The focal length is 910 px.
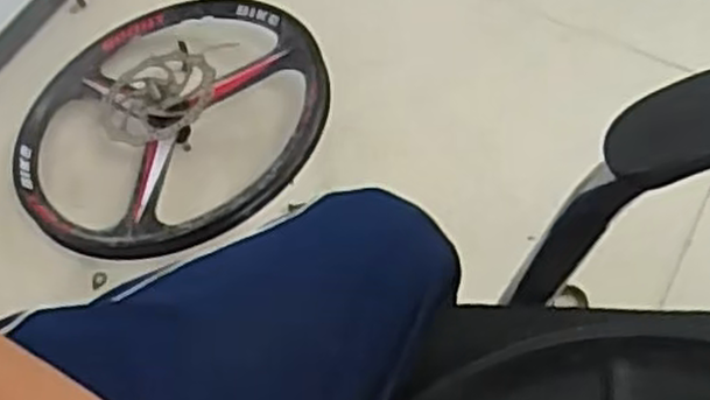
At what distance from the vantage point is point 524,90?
1.252 m

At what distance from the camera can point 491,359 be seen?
50.2 cm

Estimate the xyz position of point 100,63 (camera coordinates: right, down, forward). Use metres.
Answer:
(-0.357, -0.192, 1.252)

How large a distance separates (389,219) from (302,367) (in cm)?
12.2

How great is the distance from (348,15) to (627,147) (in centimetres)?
93.2

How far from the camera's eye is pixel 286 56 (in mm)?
1133

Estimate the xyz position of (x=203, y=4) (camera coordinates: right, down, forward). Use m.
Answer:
(-0.212, -0.274, 1.249)

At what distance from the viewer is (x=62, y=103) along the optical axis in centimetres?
119.3

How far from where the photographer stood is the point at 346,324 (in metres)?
0.523

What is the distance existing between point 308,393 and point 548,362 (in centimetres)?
13.3

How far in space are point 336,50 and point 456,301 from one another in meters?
0.794

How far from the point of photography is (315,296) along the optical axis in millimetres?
529

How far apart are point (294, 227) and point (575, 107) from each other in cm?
71.8

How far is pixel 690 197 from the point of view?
112.6cm

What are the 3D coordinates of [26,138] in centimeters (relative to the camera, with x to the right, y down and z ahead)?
(-42.7, -8.0, 115.4)

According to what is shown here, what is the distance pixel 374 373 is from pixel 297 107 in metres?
0.720

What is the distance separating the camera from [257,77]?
115.0cm

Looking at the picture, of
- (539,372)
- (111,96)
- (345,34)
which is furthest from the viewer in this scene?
(345,34)

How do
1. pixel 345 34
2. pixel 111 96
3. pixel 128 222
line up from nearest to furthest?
pixel 128 222 → pixel 111 96 → pixel 345 34

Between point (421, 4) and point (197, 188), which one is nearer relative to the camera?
point (197, 188)

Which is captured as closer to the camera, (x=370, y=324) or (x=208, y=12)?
(x=370, y=324)

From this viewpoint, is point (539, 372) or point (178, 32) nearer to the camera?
point (539, 372)

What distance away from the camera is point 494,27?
132.3 cm
